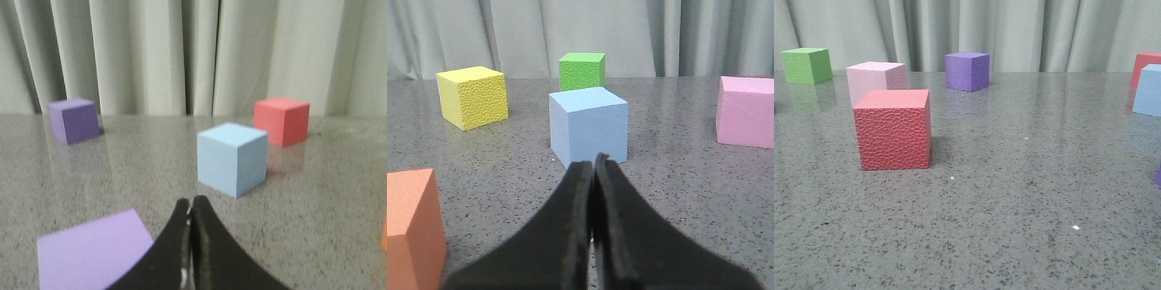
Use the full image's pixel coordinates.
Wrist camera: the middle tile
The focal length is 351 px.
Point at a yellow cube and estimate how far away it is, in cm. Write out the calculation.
Location: (474, 96)
Opposite edges: (440, 103), (506, 92)
Apparent span = √((506 − 440)² + (103 − 92)²) = 67 px
True span ≈ 8.6 cm
Distance = focal length × true span ÷ apparent span = 351 × 8.6 ÷ 67 = 45.1 cm
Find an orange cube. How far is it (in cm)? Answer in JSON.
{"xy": [398, 226], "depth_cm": 16.1}
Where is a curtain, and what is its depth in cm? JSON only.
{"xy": [578, 11], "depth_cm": 61.1}
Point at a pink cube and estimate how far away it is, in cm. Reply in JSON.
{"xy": [753, 111], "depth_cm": 35.7}
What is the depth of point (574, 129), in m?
0.310
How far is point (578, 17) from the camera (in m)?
0.615
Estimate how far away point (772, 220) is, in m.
0.256
